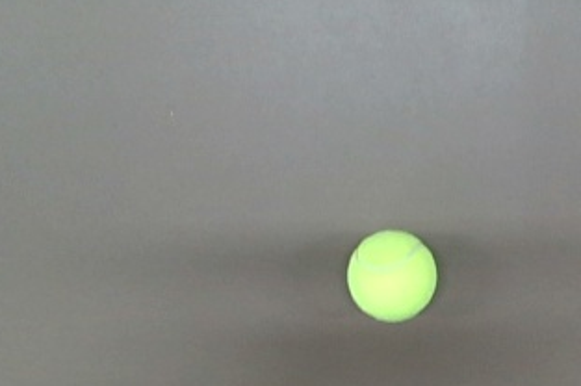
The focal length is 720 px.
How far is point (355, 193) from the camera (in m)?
0.544
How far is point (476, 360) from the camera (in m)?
0.560
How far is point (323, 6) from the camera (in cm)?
52.4
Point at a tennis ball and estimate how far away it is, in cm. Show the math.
Location: (392, 268)
Endpoints: (392, 231), (392, 321)
Size in the image = 321 − 231 = 90 px
Real size ≈ 6.4 cm
Depth = focal length × real size / size in the image = 720 × 6.4 / 90 = 51.2 cm
